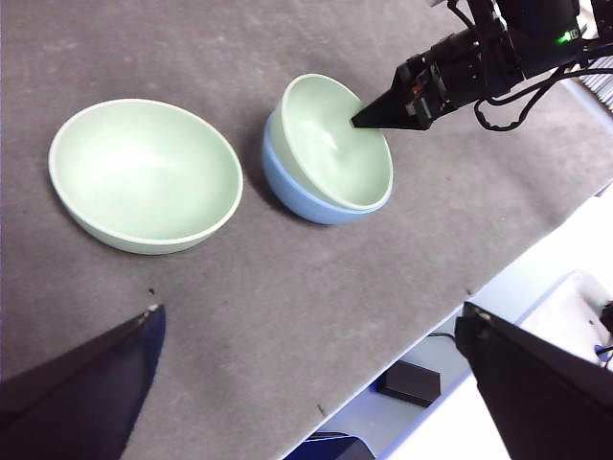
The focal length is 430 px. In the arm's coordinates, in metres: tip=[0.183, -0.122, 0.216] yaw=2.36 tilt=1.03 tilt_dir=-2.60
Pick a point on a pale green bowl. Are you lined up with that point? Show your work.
Pale green bowl: pixel (330, 139)
Where the gripper would land, going straight down: (199, 444)
Gap right in the picture: about 0.091 m
Gap up in the picture: about 0.296 m
Picture right, in the arm's axes = (cos(yaw), sin(yaw)) = (cos(2.36), sin(2.36)) = (-0.710, 0.704)
Picture up, in the arm's axes = (-sin(yaw), cos(yaw)) = (-0.704, -0.710)
Move = gap right * picture right + gap up * picture up = 0.091 * (-0.710, 0.704) + 0.296 * (-0.704, -0.710) = (-0.273, -0.146) m
Goal = tip + move = (0.183, -0.122) + (-0.273, -0.146) = (-0.090, -0.268) m
Distance to move = sqrt((-0.273)^2 + (-0.146)^2) = 0.310 m
Lined up (within 0.02 m)? 0.310 >= 0.02, so no
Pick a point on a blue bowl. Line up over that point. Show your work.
Blue bowl: pixel (298, 187)
Where the gripper would land, going straight down: (199, 444)
Gap right in the picture: about 0.044 m
Gap up in the picture: about 0.189 m
Picture right, in the arm's axes = (cos(yaw), sin(yaw)) = (cos(2.36), sin(2.36)) = (-0.710, 0.704)
Picture up, in the arm's axes = (-sin(yaw), cos(yaw)) = (-0.704, -0.710)
Move = gap right * picture right + gap up * picture up = 0.044 * (-0.710, 0.704) + 0.189 * (-0.704, -0.710) = (-0.164, -0.103) m
Goal = tip + move = (0.183, -0.122) + (-0.164, -0.103) = (0.019, -0.225) m
Distance to move = sqrt((-0.164)^2 + (-0.103)^2) = 0.194 m
Lined up before the move (within 0.02 m)? 0.194 >= 0.02, so no
